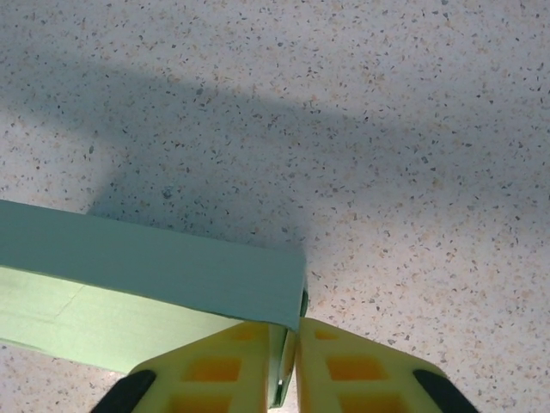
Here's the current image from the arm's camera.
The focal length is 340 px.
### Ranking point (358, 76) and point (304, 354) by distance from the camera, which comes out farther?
Point (358, 76)

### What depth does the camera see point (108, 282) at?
About 3.5 inches

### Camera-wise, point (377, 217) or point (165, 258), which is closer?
Point (165, 258)

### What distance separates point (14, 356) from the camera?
About 8.8 inches

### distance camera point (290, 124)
About 8.7 inches

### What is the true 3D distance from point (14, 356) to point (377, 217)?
About 10.1 inches

